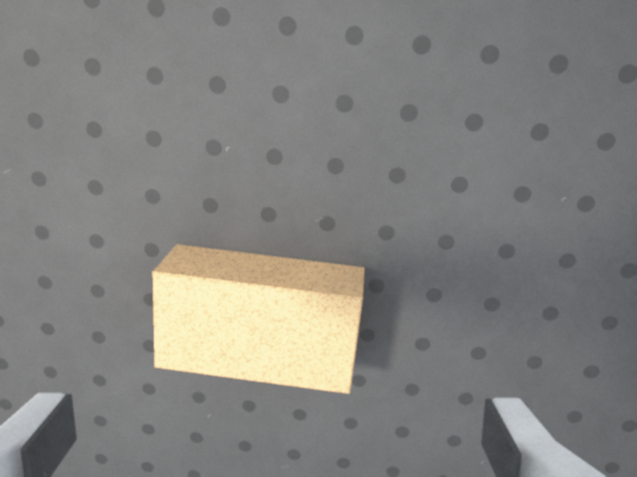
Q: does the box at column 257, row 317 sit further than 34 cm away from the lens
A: Nope
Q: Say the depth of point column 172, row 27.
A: Depth: 24.4 cm.
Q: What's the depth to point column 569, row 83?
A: Roughly 23.7 cm.
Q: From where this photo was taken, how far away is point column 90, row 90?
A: Roughly 25.8 cm from the viewpoint.
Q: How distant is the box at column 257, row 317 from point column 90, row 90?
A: Roughly 12.7 cm in a straight line.
